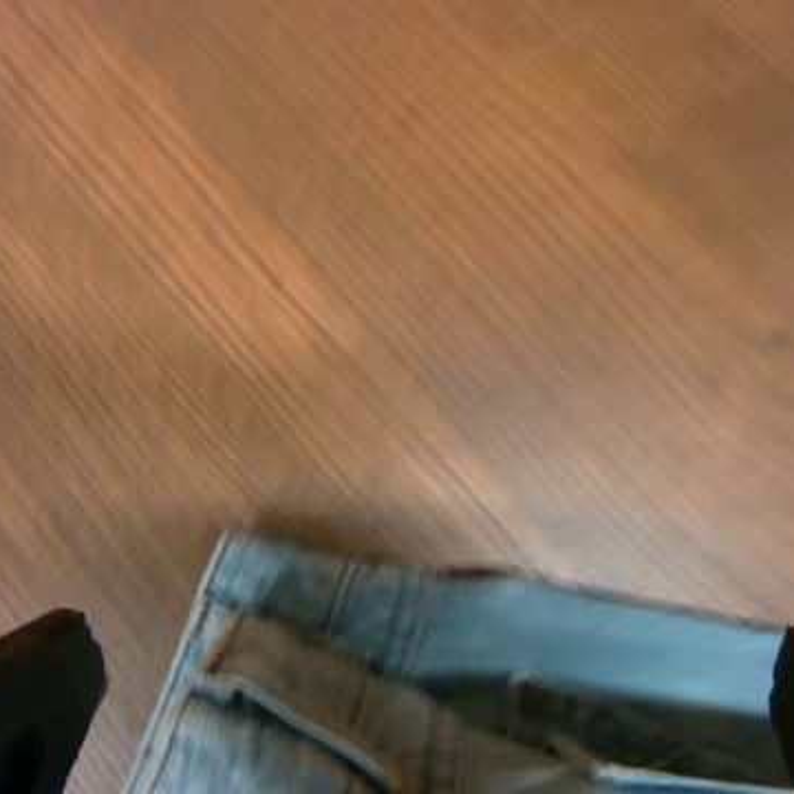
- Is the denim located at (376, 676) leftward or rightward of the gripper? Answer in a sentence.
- In the photo, the denim located at (376, 676) is found to the left of the gripper.
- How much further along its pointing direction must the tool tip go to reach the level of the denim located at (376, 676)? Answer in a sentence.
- Ignoring sideways offset, the denim located at (376, 676) is ahead of the fingertips along the gripper's pointing direction by 0.092 meters.
